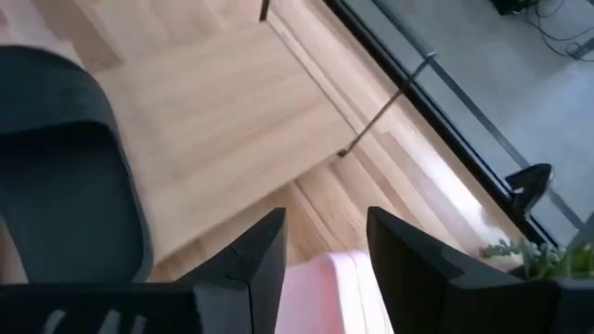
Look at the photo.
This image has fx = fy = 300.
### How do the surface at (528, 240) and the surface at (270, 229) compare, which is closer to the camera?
the surface at (270, 229)

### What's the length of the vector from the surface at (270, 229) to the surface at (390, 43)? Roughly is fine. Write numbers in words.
forty-eight centimetres

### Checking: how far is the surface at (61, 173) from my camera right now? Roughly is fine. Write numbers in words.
twenty-four centimetres

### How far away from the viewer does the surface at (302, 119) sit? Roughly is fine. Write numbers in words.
thirty-four centimetres

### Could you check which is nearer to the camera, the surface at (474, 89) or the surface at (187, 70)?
the surface at (187, 70)

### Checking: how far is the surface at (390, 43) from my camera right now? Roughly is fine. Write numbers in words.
forty-nine centimetres

